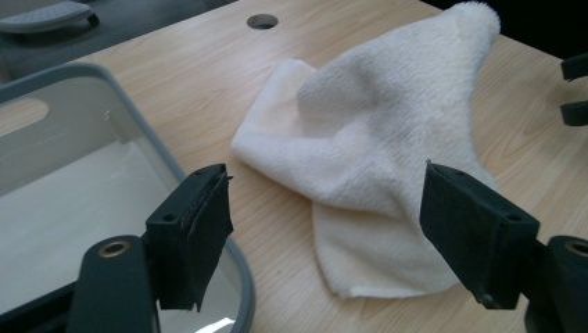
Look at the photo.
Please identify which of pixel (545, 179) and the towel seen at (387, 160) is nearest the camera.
towel seen at (387, 160)
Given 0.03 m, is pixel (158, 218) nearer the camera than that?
No.
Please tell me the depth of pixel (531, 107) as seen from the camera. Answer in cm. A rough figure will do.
35
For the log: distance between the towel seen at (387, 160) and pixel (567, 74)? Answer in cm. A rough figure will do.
32
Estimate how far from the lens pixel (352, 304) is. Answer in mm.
219
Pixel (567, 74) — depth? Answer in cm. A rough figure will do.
35
